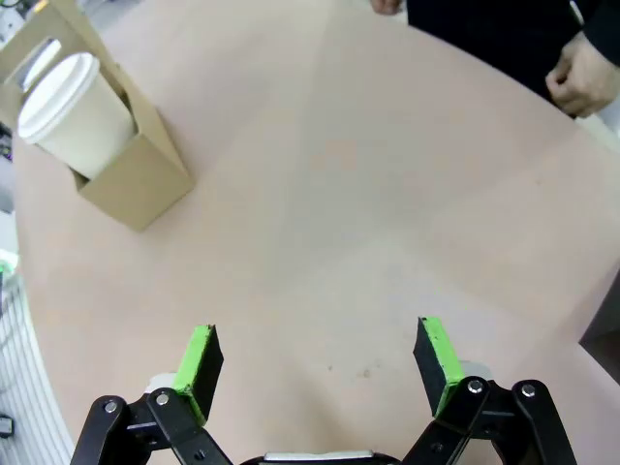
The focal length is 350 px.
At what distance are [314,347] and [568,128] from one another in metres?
0.31

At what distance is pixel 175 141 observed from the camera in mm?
383

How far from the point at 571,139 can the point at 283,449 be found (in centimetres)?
36.4

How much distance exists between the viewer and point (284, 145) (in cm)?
33.4

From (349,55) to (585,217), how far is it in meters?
0.30

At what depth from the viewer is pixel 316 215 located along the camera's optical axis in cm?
29.5

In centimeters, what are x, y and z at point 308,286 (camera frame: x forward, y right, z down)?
(27.3, 0.0, 3.5)

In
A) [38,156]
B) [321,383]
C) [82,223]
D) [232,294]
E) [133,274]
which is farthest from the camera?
[38,156]

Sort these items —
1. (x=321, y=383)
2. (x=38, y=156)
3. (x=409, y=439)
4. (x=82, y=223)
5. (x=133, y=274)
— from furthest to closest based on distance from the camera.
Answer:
(x=38, y=156)
(x=82, y=223)
(x=133, y=274)
(x=321, y=383)
(x=409, y=439)

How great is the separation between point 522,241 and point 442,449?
0.22m

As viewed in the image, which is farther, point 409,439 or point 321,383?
point 321,383

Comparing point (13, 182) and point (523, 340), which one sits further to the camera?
point (13, 182)

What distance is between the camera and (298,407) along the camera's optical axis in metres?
0.24

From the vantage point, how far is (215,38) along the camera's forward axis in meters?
0.46

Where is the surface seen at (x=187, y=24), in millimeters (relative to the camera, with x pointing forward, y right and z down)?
(509, -212, -377)

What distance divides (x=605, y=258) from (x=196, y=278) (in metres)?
0.35

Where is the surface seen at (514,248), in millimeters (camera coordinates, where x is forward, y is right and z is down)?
(240, 158, 6)

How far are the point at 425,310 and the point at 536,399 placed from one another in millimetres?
166

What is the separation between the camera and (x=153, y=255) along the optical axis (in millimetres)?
327

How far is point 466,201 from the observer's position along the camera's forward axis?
0.27 meters

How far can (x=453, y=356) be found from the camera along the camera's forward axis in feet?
0.35

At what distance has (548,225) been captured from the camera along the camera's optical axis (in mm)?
237
